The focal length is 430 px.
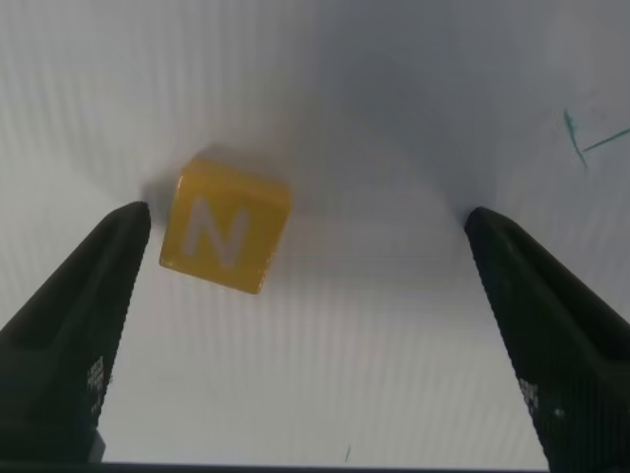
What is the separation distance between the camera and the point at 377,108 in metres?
0.113

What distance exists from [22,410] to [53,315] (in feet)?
0.071

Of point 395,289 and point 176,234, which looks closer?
point 176,234

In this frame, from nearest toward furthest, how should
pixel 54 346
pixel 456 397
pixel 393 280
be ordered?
pixel 54 346 → pixel 393 280 → pixel 456 397

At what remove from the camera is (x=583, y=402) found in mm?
82

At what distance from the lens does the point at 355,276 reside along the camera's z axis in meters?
0.134

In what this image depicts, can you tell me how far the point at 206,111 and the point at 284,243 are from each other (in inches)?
1.72

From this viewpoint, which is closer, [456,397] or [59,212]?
[59,212]

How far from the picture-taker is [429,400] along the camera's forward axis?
15.6cm

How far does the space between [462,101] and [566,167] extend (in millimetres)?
35

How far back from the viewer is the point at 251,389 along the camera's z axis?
153 mm

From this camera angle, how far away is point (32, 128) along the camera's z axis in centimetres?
11.1

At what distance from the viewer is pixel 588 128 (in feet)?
0.383

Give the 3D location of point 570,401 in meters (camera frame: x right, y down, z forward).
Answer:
(0.048, 0.031, 0.085)

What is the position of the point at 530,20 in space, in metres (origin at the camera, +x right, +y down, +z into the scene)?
(0.050, -0.051, 0.105)

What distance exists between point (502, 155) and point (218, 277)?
3.26 inches

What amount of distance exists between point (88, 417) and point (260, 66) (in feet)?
0.293

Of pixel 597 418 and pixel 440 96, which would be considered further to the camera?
pixel 440 96

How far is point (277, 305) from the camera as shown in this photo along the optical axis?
137mm

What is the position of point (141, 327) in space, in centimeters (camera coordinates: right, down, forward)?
(-5.9, 3.1, 14.0)

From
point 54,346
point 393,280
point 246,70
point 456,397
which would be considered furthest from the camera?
point 456,397

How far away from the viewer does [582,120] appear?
116mm

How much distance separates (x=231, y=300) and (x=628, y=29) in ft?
0.409
